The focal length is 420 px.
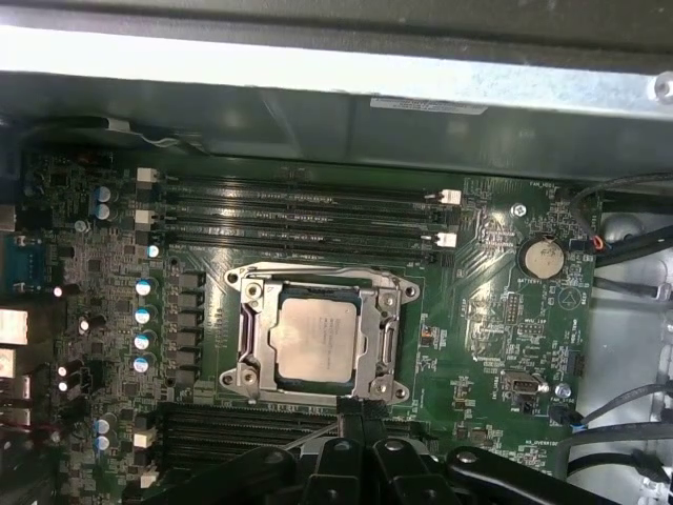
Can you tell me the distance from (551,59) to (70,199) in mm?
235

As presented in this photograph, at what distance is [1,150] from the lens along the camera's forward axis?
0.173 metres

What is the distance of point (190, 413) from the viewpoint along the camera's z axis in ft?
0.748

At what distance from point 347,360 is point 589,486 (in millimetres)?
168

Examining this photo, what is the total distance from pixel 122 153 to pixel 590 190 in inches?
9.42

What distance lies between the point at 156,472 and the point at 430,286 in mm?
176

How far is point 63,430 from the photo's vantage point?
0.224m

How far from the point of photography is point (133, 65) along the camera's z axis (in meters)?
0.068

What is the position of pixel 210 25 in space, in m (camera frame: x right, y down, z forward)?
(-0.021, -0.038, 0.067)

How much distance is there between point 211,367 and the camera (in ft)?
0.749

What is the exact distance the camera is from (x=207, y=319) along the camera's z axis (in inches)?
8.89

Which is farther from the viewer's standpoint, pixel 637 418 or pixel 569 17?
pixel 637 418

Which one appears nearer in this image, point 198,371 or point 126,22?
point 126,22

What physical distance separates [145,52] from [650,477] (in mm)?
309

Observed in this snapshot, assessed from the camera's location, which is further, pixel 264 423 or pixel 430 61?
pixel 264 423

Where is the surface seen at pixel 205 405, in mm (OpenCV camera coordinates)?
(-73, 82, 230)

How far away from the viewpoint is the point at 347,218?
0.219 metres

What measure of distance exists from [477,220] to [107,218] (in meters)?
0.197

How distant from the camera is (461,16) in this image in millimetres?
66

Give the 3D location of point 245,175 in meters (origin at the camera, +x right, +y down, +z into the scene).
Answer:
(-0.048, -0.043, 0.219)

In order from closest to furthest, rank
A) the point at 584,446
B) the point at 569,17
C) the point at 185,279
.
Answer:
the point at 569,17 → the point at 185,279 → the point at 584,446

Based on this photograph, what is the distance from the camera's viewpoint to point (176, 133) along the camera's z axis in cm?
18.0

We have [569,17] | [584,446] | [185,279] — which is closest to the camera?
[569,17]
